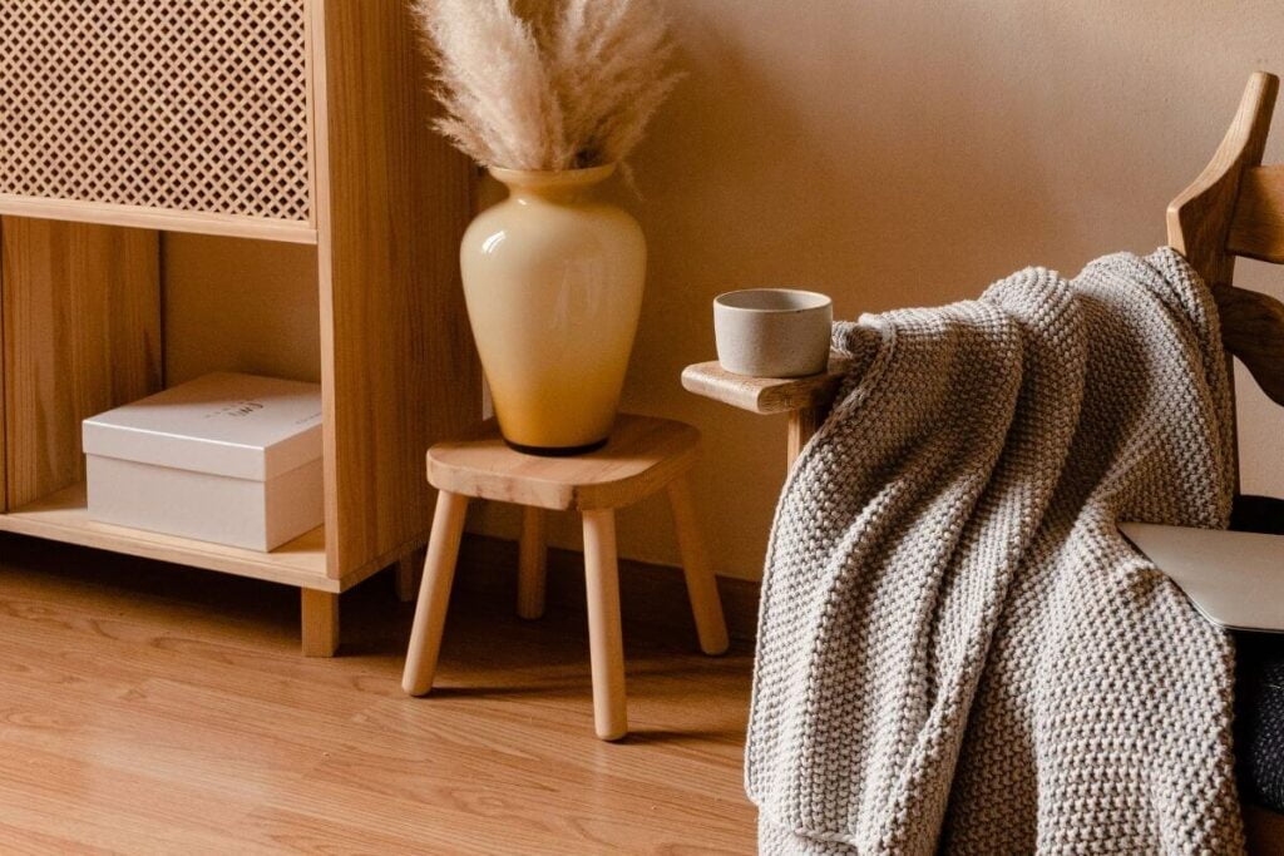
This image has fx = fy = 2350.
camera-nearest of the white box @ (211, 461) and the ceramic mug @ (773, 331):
The ceramic mug
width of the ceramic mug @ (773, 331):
0.11 meters
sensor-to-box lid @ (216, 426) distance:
3.16 meters
